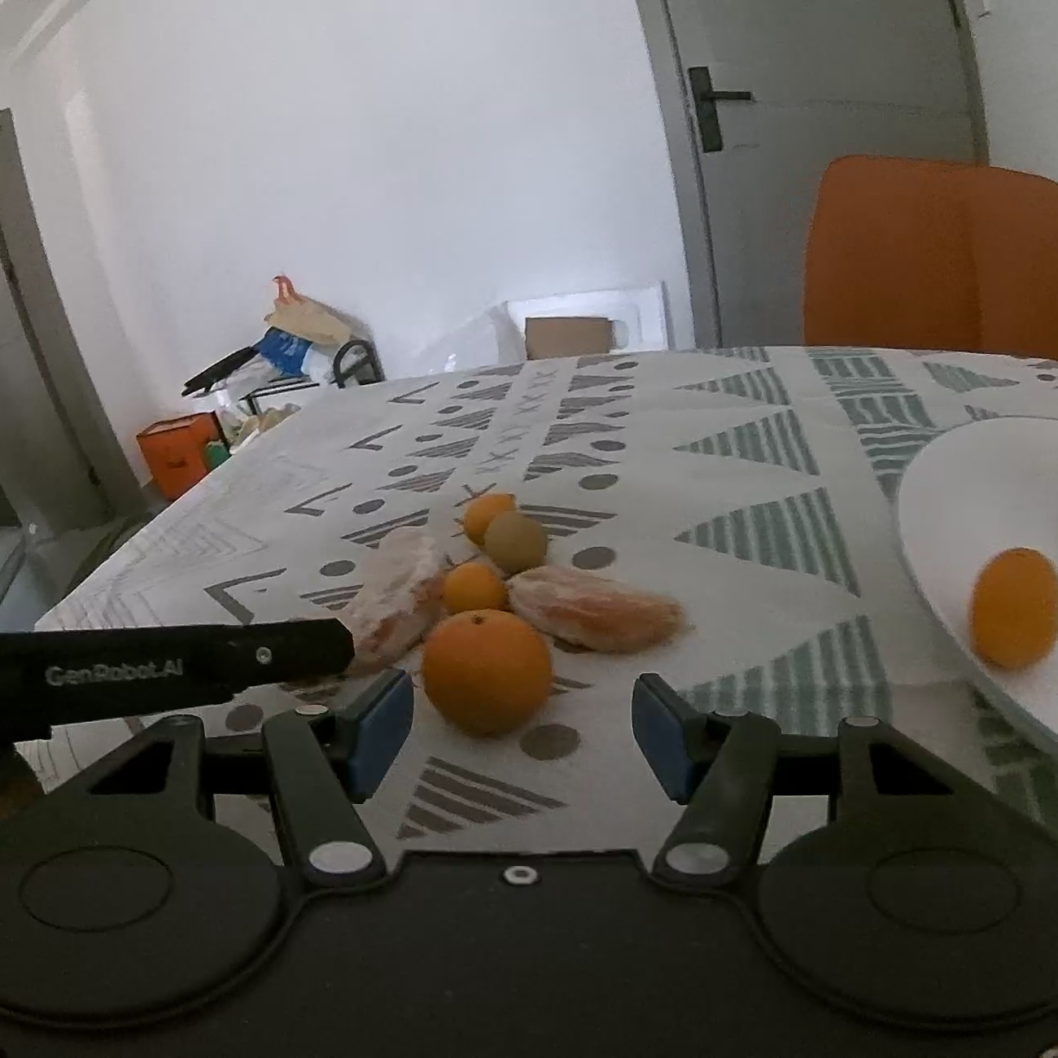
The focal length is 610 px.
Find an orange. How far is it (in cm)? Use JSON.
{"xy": [487, 666], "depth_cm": 18.1}
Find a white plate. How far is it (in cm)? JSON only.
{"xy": [993, 487], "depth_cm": 19.9}
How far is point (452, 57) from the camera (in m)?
1.272
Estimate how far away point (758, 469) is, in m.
0.281
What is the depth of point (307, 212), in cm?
165.0
